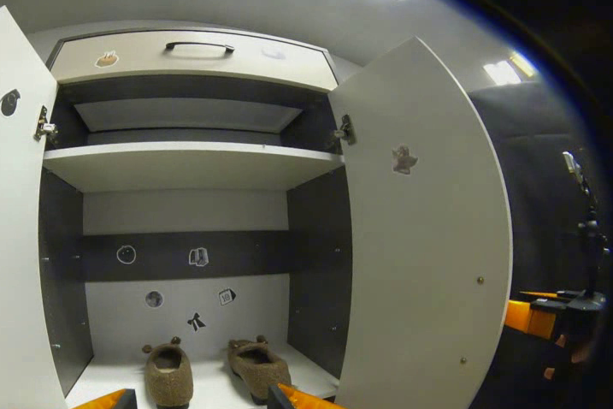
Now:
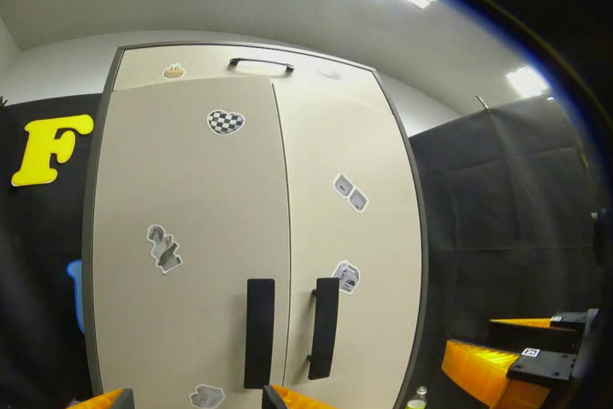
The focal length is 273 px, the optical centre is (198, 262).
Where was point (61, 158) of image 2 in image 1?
hidden
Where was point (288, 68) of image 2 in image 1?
[227, 49]
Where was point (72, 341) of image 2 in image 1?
hidden
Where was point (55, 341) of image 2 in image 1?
hidden
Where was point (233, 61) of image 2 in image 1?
[170, 45]
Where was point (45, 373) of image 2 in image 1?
hidden
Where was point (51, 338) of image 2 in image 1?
hidden
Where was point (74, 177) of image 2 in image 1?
hidden
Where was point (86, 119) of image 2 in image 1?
hidden
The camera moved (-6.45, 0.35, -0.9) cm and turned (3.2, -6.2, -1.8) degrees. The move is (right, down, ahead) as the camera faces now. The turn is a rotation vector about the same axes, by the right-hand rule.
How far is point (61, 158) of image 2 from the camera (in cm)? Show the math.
Match in image 1: hidden, so can't triangulate
Depth by eye ≈ 82.0 cm
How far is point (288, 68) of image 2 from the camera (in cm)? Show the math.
Match in image 1: (227, 49)
Lens distortion: too large to triangulate
Depth by eye ≈ 35.6 cm
